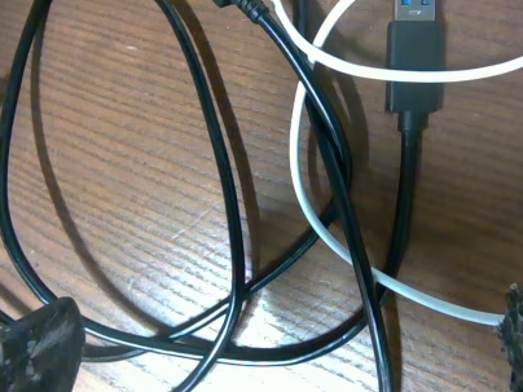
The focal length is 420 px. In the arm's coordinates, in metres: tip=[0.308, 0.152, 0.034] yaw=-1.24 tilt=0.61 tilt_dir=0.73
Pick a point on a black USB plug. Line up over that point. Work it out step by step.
Black USB plug: at (413, 31)
Going straight down, the gripper lands at: (321, 314)
Error right in the image ~ 0.032 m
Error up in the image ~ 0.086 m
Image right, in the arm's axes = (cos(yaw), sin(yaw)) = (cos(-1.24), sin(-1.24)) = (0.325, -0.946)
Image up, in the arm's axes = (-sin(yaw), cos(yaw)) = (0.946, 0.325)
Move = error right * image right + error up * image up = 0.032 * (0.325, -0.946) + 0.086 * (0.946, 0.325) = (0.092, -0.002) m
Goal = tip + move = (0.308, 0.152) + (0.092, -0.002) = (0.400, 0.150) m
Length of the move = sqrt(0.092**2 + (-0.002)**2) = 0.092 m
Lined up before the move (within 0.02 m)? 0.092 >= 0.02, so no
